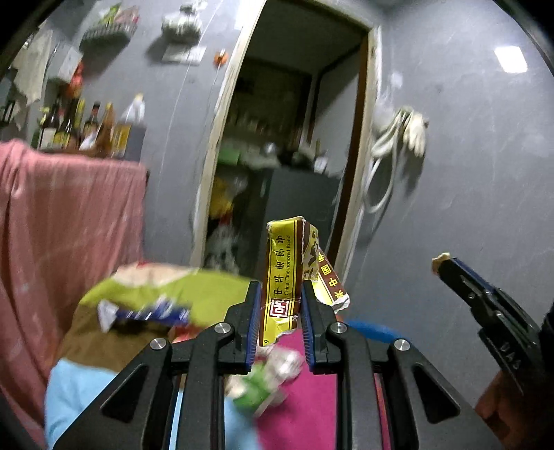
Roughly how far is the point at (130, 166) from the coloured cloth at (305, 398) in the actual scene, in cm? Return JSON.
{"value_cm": 63.4}
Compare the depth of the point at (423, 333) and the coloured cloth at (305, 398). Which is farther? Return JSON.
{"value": "point at (423, 333)"}
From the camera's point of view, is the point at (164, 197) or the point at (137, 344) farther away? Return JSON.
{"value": "point at (164, 197)"}
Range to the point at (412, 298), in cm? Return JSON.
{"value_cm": 73.3}
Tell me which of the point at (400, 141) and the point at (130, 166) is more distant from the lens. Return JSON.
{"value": "point at (400, 141)"}
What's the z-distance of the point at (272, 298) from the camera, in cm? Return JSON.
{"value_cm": 11.4}
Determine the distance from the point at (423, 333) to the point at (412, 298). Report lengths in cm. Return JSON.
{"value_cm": 15.9}
